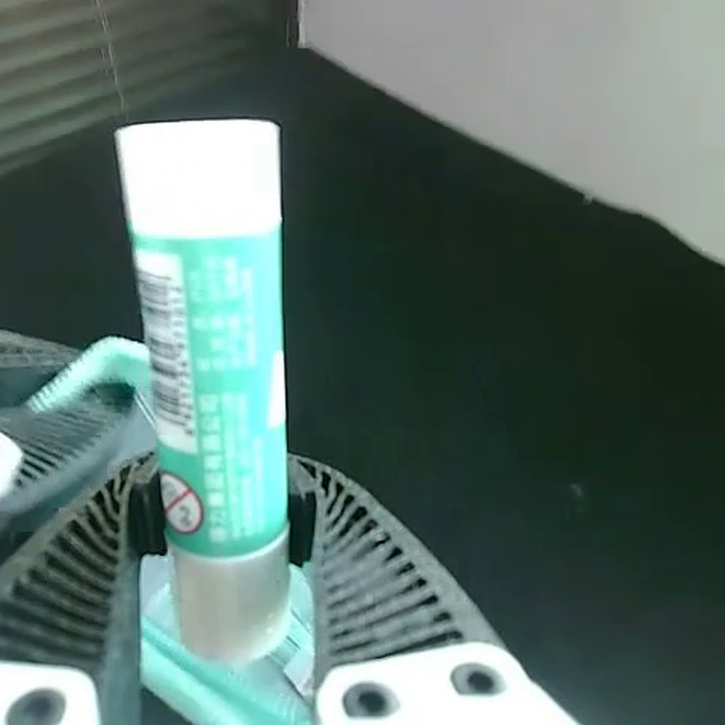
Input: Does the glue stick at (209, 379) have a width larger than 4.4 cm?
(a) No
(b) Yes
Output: (a)
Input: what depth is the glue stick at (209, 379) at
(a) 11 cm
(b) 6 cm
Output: (a)
